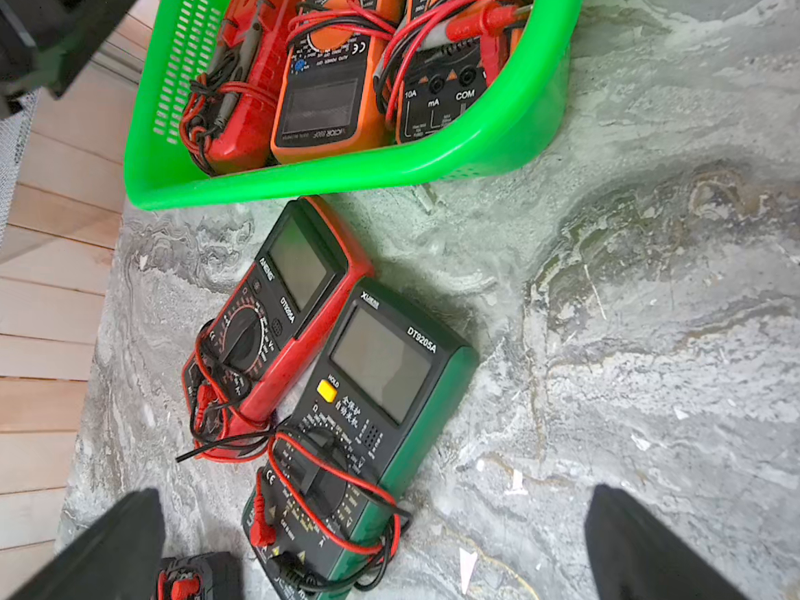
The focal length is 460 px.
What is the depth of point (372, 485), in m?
0.238
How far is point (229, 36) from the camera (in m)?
0.413
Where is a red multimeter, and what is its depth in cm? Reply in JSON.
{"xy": [261, 342], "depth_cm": 33.0}
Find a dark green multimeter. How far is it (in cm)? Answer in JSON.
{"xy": [393, 371], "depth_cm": 25.6}
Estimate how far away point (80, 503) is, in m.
0.549
